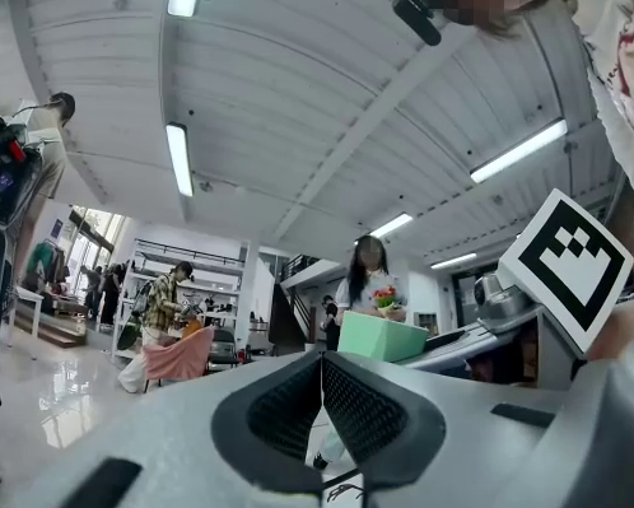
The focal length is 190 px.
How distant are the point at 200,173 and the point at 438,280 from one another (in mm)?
6475

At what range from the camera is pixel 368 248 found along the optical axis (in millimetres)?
1299

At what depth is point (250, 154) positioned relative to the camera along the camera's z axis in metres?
2.298

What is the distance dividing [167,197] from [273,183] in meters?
2.096

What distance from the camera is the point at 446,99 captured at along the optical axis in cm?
140.4

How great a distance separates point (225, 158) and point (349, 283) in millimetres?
2342

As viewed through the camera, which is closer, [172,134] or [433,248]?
[172,134]

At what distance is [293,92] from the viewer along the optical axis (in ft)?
5.049

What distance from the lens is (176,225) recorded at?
3.585m

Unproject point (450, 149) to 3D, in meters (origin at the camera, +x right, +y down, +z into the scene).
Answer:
(1.661, -1.322, 1.955)

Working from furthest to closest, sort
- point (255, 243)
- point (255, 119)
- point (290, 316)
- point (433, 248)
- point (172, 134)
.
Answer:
point (290, 316)
point (433, 248)
point (255, 243)
point (255, 119)
point (172, 134)

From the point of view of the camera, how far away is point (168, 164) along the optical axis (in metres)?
2.269

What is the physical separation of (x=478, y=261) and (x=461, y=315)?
5.872ft

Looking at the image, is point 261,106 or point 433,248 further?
point 433,248

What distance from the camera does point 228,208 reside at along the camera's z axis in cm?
345.6

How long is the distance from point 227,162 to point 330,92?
1.644 metres

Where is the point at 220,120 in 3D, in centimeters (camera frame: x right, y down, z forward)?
(-107.7, -150.2, 178.1)

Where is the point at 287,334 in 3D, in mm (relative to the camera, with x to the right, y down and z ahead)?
(-1034, 2761, 6270)

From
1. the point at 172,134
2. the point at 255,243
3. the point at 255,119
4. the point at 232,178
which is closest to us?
the point at 172,134

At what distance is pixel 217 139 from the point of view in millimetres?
2022

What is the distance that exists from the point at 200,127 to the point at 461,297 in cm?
756.2

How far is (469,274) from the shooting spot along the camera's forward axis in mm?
5273
